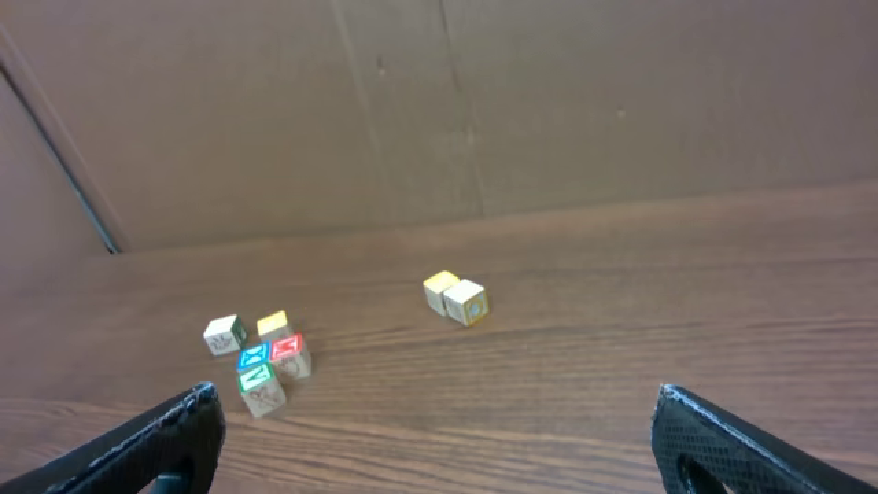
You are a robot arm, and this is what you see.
Give me the range from the camera to the whitish block seen at [261, 389]. -> It's about 382 millimeters away.
What gripper opening do I need for the whitish block seen at [261, 389]? -> Something like 31 millimeters.
From the camera, how far is the small red-framed wooden cube seen at [291, 357]? -> Somewhere near 409 millimeters.
What distance separates the whitish block seen at [261, 389] from the small red-framed wooden cube seen at [291, 357]? -> Somewhere around 39 millimeters.
